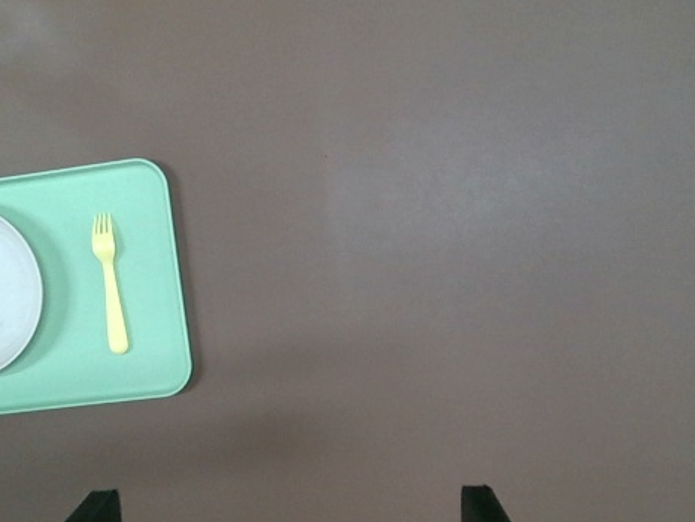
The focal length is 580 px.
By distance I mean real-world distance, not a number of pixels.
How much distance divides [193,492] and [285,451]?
12.0cm

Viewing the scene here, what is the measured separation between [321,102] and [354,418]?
13.72 inches

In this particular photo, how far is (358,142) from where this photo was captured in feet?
2.07

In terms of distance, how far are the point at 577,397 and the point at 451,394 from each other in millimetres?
136

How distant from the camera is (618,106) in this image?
61.9 centimetres

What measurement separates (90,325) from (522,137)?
520mm

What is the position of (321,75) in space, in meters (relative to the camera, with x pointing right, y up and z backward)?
(-0.029, 0.200, -0.631)

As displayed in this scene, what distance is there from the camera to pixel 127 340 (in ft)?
2.10

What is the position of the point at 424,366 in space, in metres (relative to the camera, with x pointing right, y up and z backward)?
(0.084, -0.116, -0.632)

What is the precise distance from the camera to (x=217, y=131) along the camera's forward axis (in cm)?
63.6

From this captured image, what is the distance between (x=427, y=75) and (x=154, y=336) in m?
0.41

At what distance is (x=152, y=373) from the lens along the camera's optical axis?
2.100 feet

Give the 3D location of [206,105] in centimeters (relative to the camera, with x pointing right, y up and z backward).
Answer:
(-15.5, 17.1, -63.6)

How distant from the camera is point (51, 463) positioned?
2.139 ft

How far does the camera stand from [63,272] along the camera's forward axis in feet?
2.11

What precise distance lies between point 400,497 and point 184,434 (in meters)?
0.25

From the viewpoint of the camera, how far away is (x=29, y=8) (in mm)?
643

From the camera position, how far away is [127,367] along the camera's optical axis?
2.104 ft
